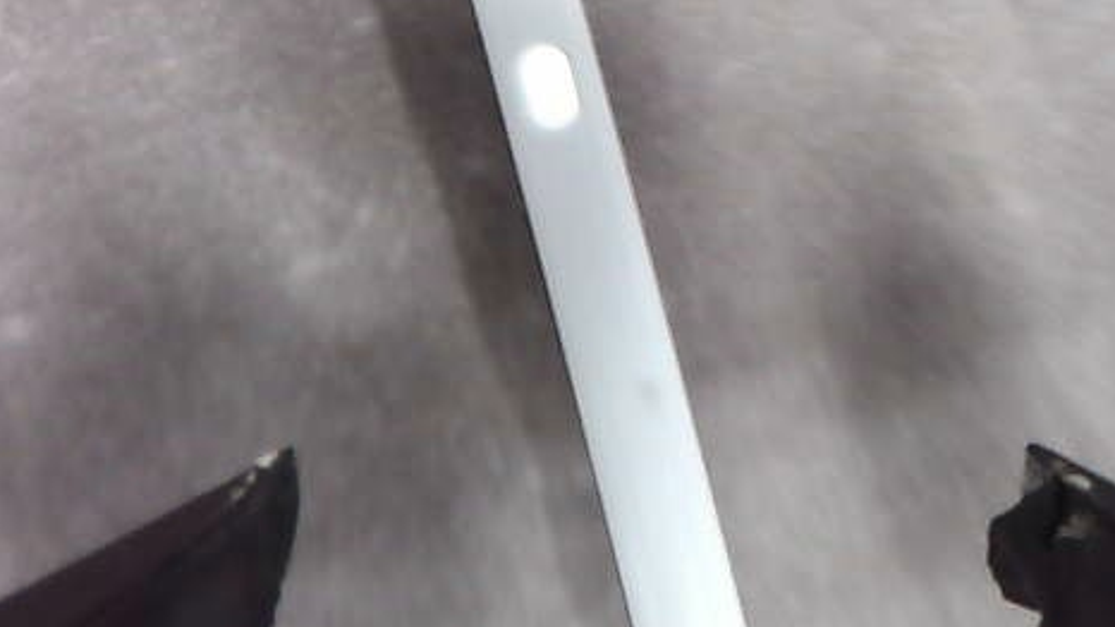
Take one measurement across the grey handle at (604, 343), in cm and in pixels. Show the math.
Real size ~ 1.9 cm
Edge pixels: (565, 353), (667, 327)
Size in pixels = sqrt((667 - 565)**2 + (353 - 327)**2) = 105 px
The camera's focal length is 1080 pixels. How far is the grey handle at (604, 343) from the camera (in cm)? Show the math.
Depth = focal length * real size / size in pixels = 1080 * 1.9 / 105 = 19.5 cm
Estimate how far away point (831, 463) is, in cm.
19.8
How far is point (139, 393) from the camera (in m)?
0.188
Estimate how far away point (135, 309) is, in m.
0.191
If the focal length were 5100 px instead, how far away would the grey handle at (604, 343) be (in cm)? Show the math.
Depth = focal length * real size / size in pixels = 5100 * 1.9 / 105 = 92.3 cm
